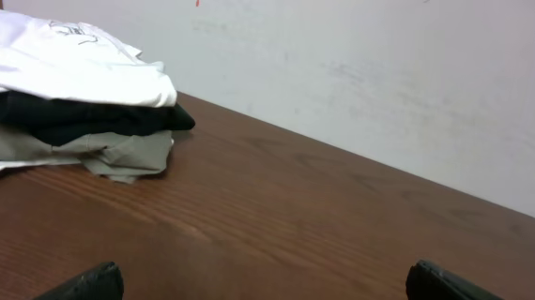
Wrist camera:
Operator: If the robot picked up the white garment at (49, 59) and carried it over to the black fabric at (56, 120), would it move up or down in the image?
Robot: down
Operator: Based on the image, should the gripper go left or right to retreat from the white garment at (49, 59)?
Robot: right
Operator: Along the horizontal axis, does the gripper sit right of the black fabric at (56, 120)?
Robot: Yep.
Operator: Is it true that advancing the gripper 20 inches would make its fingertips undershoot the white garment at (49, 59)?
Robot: Nope.
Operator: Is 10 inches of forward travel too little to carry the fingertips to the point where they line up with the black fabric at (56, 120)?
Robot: Nope.
